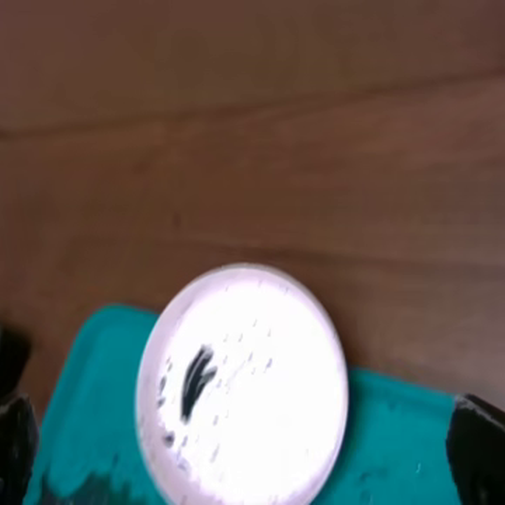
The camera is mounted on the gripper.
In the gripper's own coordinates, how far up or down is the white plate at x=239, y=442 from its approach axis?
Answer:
It's 0.199 meters down.
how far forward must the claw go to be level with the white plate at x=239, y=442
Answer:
I'd say 0.177 meters.
